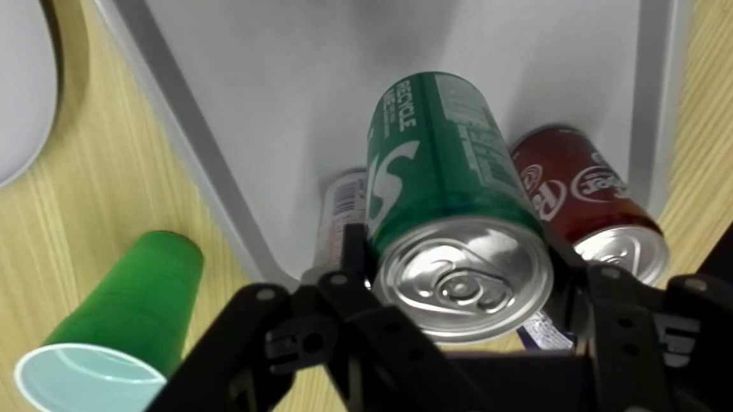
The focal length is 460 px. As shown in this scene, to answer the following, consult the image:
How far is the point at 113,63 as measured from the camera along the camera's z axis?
0.921ft

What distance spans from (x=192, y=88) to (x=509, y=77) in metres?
0.196

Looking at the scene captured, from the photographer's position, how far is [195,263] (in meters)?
0.356

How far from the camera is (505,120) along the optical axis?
30.0 cm

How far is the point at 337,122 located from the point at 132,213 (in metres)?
0.174

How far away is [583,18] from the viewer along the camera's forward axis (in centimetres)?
26.3

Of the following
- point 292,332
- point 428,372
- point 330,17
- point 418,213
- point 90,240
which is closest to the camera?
point 428,372

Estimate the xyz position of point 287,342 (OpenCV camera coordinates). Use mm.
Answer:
(-19, 32, 109)

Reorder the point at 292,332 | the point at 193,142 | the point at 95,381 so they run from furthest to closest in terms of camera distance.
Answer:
the point at 95,381, the point at 193,142, the point at 292,332

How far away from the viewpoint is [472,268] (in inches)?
5.43

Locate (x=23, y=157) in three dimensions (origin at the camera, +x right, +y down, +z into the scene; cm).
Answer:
(-22.7, -3.2, 30.4)

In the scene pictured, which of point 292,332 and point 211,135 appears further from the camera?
point 211,135

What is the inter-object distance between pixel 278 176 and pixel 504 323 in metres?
0.214

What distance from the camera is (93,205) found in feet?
1.125

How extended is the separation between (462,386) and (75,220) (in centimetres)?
36.4

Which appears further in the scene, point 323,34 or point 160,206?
point 160,206

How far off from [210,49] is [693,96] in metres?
0.299

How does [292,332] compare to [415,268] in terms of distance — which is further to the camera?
[415,268]

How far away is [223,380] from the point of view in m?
0.087

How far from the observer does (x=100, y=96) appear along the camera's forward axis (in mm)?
293

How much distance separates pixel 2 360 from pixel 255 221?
325mm

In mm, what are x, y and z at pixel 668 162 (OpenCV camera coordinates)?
(196, -29, 303)

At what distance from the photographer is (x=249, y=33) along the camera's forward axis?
10.51 inches
